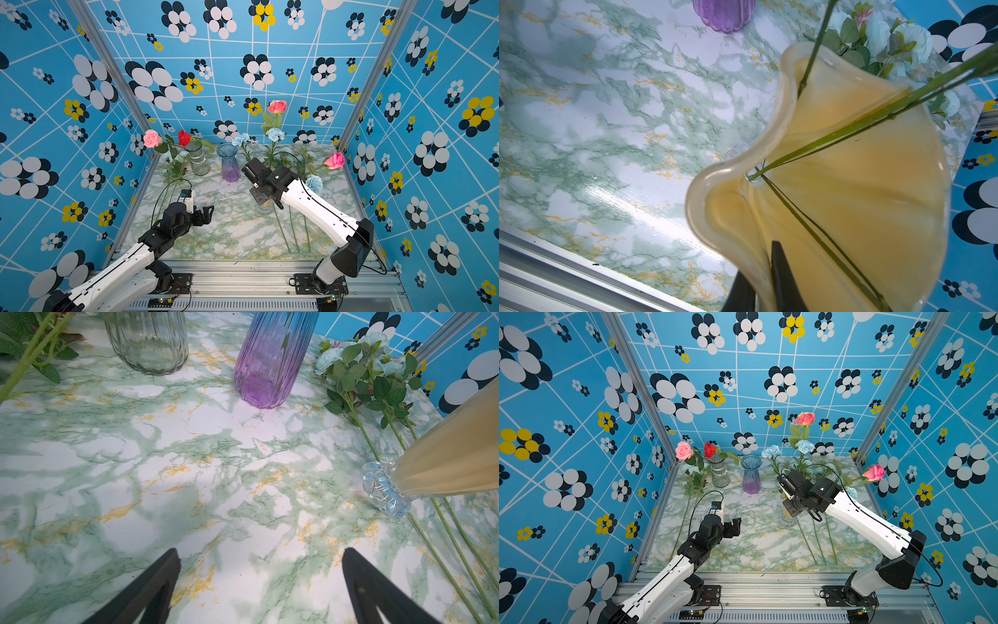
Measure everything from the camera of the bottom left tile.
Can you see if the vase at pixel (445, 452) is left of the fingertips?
No.
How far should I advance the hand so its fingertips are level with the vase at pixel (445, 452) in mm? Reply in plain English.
The along-axis distance from the fingertips to the vase at pixel (445, 452) works out to 109 mm.
